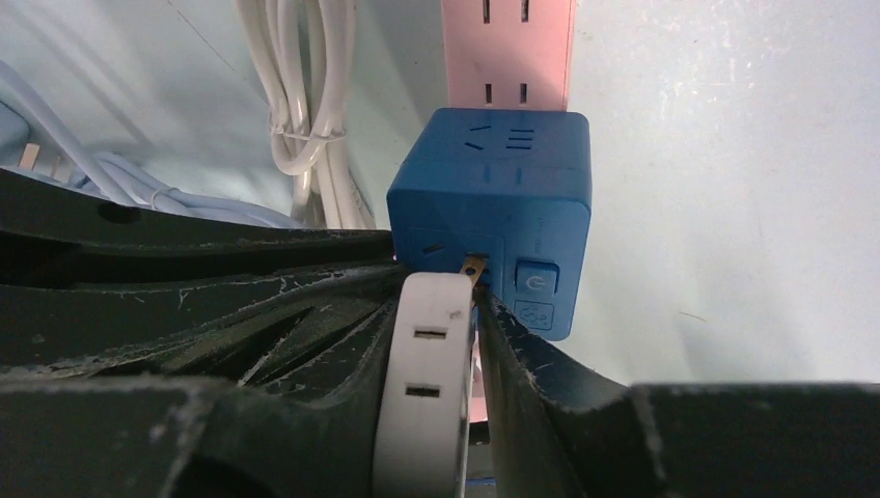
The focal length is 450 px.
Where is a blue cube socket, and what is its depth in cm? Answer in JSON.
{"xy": [490, 192], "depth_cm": 12.5}
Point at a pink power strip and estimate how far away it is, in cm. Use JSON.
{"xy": [509, 36], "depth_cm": 15.2}
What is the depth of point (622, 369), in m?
0.287
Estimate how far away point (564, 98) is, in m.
0.161
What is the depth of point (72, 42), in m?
0.219
